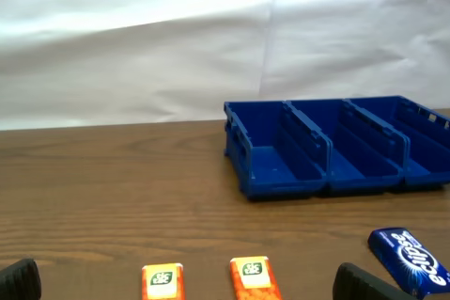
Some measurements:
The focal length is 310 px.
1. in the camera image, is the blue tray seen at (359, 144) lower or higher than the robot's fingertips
higher
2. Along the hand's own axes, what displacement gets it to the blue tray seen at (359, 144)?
24.1 cm to the right, then 9.4 cm down, then 36.1 cm forward
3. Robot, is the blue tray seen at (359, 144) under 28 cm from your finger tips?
no
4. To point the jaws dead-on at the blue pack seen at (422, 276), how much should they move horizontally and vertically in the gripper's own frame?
20.5 cm to the right, then 13.0 cm down
